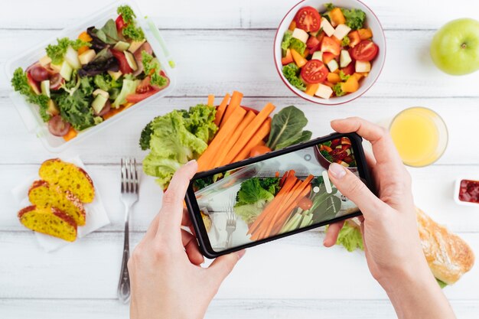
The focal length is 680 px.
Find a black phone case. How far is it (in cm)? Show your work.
Location: (262, 157)
Edge pixels: (193, 223), (363, 153)
Span in the image = sqrt((363 - 193)^2 + (223 - 153)^2) = 184 px
Physical span ≈ 17.0 cm
Depth = focal length * physical span / span in the image = 680 * 17.0 / 184 = 62.8 cm
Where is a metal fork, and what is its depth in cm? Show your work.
Location: (128, 203)
Edge pixels: (124, 302), (130, 158)
Span in the image = sqrt((130 - 124)^2 + (302 - 158)^2) = 144 px
Physical span ≈ 16.4 cm
Depth = focal length * physical span / span in the image = 680 * 16.4 / 144 = 77.4 cm
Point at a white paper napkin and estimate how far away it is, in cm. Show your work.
Location: (89, 209)
Edge pixels: (13, 195), (107, 224)
Span in the image = sqrt((107 - 13)^2 + (224 - 195)^2) = 98 px
Physical span ≈ 11.3 cm
Depth = focal length * physical span / span in the image = 680 * 11.3 / 98 = 78.4 cm
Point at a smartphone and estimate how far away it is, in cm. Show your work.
Location: (273, 194)
Edge pixels: (192, 223), (365, 161)
Span in the image = sqrt((365 - 192)^2 + (223 - 161)^2) = 184 px
Physical span ≈ 17.1 cm
Depth = focal length * physical span / span in the image = 680 * 17.1 / 184 = 63.2 cm
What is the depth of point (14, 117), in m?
0.786
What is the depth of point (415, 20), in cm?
77.5
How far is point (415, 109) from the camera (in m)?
0.755
